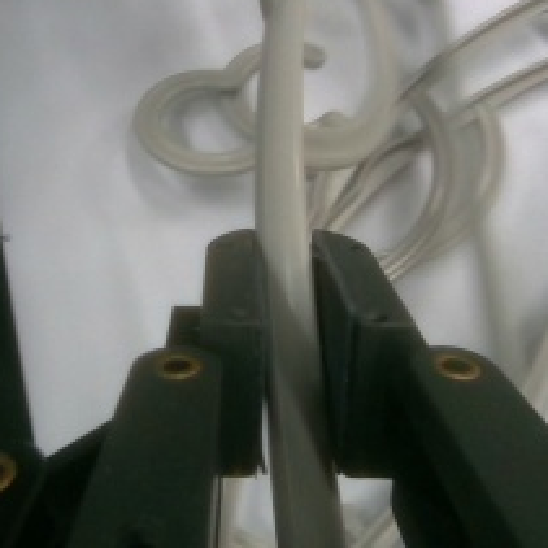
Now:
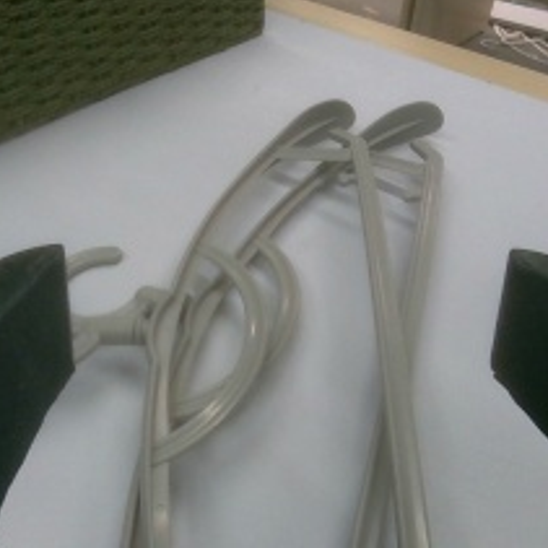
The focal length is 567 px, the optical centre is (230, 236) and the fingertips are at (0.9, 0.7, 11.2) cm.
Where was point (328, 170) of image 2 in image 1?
out of view
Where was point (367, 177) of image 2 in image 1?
out of view
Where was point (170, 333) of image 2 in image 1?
[341, 180]
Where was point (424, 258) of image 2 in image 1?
out of view
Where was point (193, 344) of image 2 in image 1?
[358, 200]
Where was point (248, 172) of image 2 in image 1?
[512, 13]
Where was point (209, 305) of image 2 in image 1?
[392, 162]
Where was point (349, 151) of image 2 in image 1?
out of view
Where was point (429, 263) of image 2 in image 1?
out of view
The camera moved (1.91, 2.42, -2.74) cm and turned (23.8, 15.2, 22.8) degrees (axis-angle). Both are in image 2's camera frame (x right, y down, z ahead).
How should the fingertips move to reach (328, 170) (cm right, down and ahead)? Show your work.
In image 1: out of view, so can't triangulate
Depth by eye ≈ 36.1 cm
Right of the camera = (x - centre x) · depth / focal length = (328 - 230) · 36.1 / 567 = 6.2 cm
Down from the camera = (y - centre y) · depth / focal length = (170 - 236) · 36.1 / 567 = -4.2 cm
From the fingertips = (right, down, depth) - fingertips = (6.2, -4.2, 36.1) - (0.9, 0.7, 11.2) = (5.3, -4.9, 24.9) cm
Between the fingers? no
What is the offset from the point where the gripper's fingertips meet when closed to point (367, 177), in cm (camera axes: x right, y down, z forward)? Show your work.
In image 1: out of view, so can't triangulate
Depth by eye ≈ 32.3 cm
Right of the camera = (x - centre x) · depth / focal length = (367 - 230) · 32.3 / 567 = 7.8 cm
Down from the camera = (y - centre y) · depth / focal length = (177 - 236) · 32.3 / 567 = -3.4 cm
From the fingertips = (right, down, depth) - fingertips = (7.8, -3.4, 32.3) - (0.9, 0.7, 11.2) = (6.9, -4.1, 21.1) cm
Between the fingers? no
